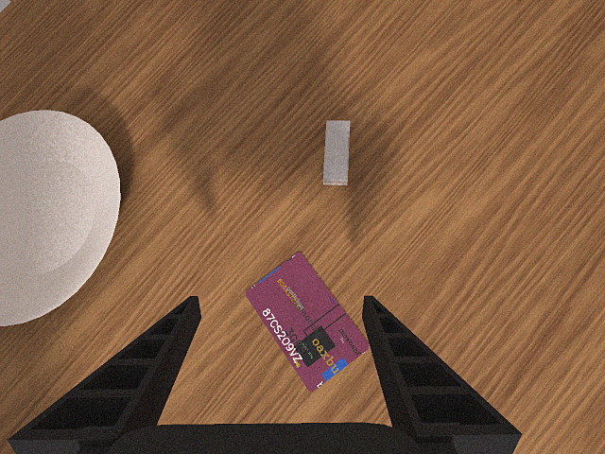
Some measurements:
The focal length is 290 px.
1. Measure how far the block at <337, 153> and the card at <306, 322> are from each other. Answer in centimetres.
13 cm
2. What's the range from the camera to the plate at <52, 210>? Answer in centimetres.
25 cm
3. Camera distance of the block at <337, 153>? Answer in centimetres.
22 cm
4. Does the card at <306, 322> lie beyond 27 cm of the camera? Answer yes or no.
no
